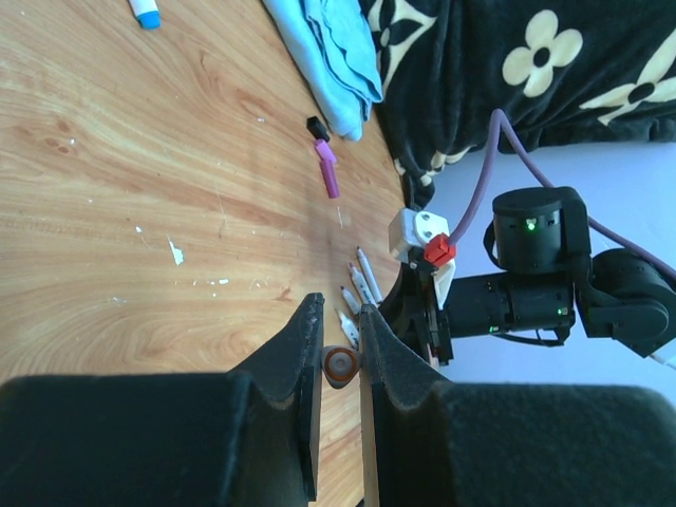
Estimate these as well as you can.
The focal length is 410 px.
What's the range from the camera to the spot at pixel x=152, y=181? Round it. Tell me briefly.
Roughly 23cm from the viewpoint.

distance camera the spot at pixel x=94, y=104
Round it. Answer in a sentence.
The camera is 21cm from the spot at pixel x=94, y=104.

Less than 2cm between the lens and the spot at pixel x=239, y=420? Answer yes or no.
no

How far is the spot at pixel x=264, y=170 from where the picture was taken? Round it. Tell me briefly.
Roughly 34cm.

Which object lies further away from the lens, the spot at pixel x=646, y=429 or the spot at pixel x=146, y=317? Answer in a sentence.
It would be the spot at pixel x=146, y=317.

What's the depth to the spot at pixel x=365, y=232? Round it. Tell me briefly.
Roughly 55cm.

